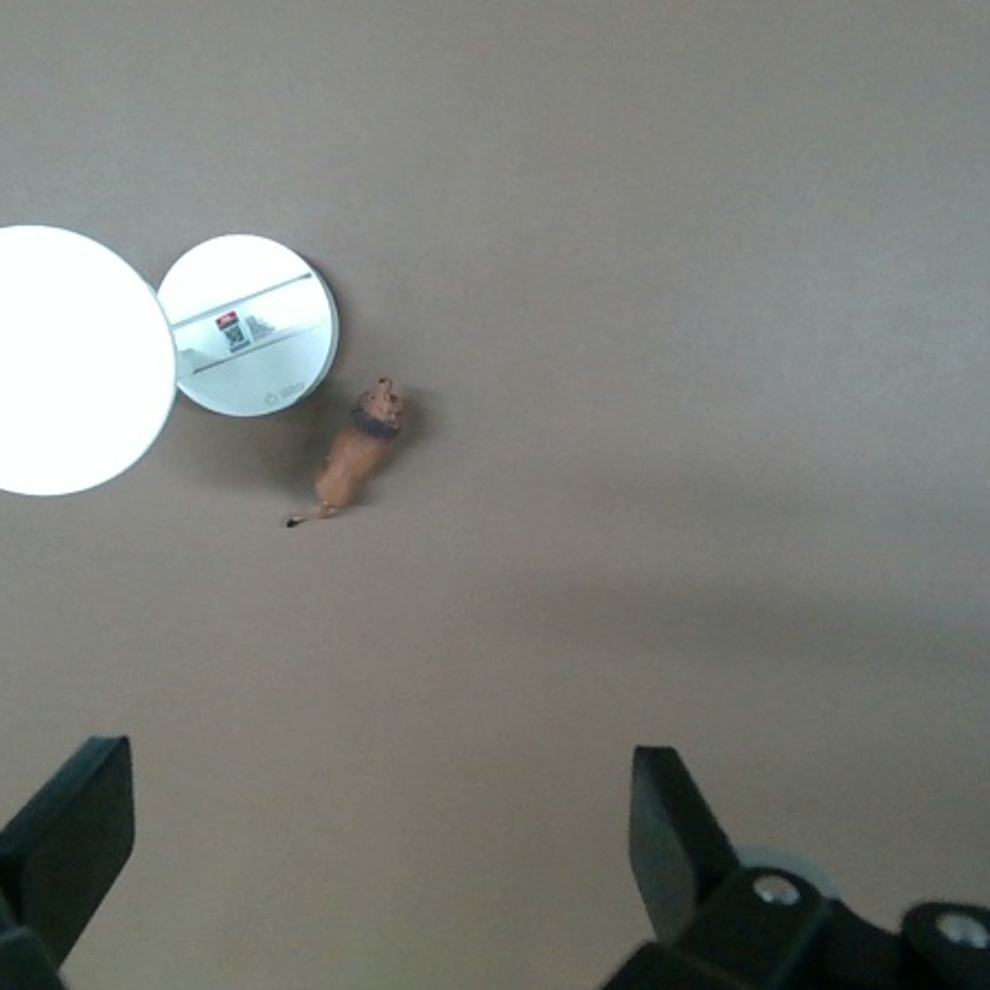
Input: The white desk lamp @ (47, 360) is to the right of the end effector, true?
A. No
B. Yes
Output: A.
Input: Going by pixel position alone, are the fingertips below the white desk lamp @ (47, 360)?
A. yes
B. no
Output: A.
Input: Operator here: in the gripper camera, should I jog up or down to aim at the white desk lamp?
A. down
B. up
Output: B.
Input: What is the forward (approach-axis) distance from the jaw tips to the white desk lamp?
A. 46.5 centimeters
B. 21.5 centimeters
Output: B.
